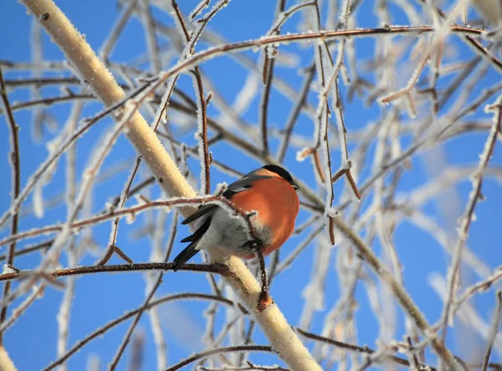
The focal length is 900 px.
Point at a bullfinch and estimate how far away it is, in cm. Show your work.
Location: (246, 198)
Edge pixels: (174, 260), (296, 187)
Size in pixels = sqrt((296 - 174)^2 + (260 - 187)^2) = 142 px
Physical size ≈ 14.0 cm
Depth = focal length * physical size / size in pixels = 900 * 14.0 / 142 = 88.7 cm
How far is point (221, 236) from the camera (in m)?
0.779
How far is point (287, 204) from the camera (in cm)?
90.8
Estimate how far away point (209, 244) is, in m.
0.763
